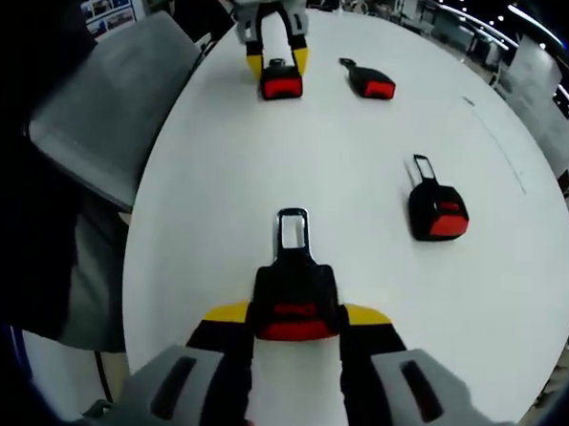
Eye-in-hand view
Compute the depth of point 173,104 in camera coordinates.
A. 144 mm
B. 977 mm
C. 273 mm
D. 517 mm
C

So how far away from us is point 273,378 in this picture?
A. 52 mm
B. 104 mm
B

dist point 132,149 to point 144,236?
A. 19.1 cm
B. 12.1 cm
B

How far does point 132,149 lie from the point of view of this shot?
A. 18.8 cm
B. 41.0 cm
A

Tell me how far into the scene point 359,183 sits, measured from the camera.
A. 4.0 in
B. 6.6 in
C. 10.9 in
B

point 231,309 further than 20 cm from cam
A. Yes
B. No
B

